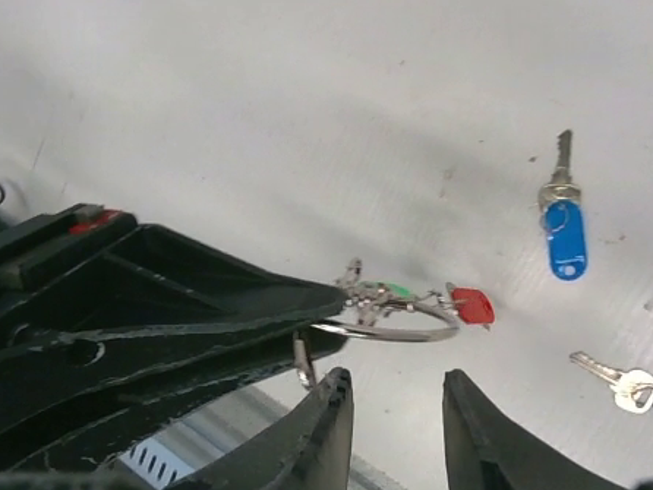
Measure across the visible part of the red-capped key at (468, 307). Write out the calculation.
Actual span ≈ 2.4 cm
Opposite edges: (454, 307), (492, 307)
Span in pixels = 492 - 454 = 38 px
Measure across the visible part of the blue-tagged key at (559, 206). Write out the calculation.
Actual span ≈ 2.5 cm
Opposite edges: (538, 210), (580, 203)
Span in pixels = sqrt((580 - 538)^2 + (210 - 203)^2) = 43 px
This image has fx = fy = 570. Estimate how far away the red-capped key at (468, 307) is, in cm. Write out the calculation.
Distance from the camera = focal length * actual span / span in pixels = 570 * 2.4 / 38 = 36.0 cm
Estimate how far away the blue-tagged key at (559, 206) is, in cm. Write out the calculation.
Distance from the camera = focal length * actual span / span in pixels = 570 * 2.5 / 43 = 33.1 cm
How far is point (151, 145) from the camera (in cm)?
45.0
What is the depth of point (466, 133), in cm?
36.6
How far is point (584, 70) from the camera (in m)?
0.341
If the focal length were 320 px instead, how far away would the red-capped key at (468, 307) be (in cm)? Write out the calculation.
Distance from the camera = focal length * actual span / span in pixels = 320 * 2.4 / 38 = 20.2 cm
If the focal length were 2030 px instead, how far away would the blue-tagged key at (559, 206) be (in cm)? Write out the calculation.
Distance from the camera = focal length * actual span / span in pixels = 2030 * 2.5 / 43 = 118.0 cm
